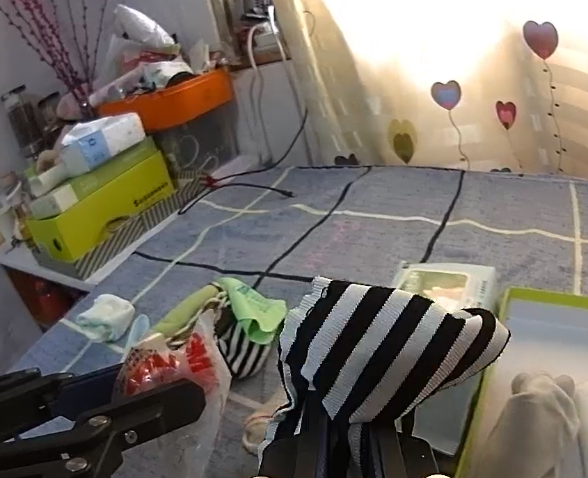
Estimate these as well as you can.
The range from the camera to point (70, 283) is 66.7 cm.
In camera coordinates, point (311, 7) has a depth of 65.2 cm.
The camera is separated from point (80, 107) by 96.1 cm.
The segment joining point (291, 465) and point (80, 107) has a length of 110.5 cm.
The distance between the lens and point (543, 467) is 18.7 cm.
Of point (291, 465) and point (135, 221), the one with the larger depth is point (135, 221).
